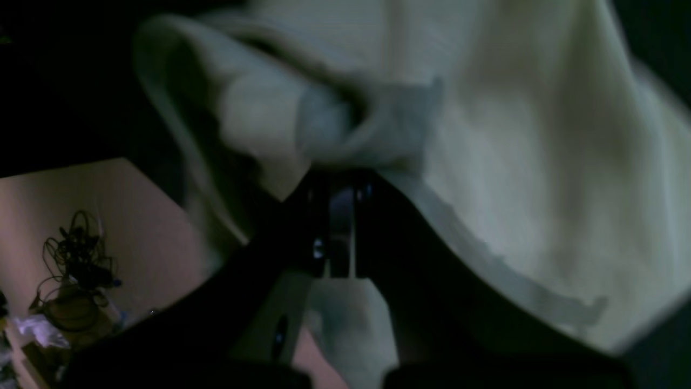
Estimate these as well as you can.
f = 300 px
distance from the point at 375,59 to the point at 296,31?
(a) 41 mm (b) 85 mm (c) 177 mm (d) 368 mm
a

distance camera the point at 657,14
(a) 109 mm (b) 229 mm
a

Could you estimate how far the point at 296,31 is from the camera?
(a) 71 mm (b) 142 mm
b

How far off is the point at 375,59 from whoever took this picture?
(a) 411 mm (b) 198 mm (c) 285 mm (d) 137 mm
d

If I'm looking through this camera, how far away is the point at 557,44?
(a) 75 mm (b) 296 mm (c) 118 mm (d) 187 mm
c

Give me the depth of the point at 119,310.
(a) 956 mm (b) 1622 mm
b

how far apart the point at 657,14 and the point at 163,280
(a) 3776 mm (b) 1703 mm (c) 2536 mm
b

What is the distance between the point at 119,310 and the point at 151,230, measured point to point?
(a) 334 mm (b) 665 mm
b

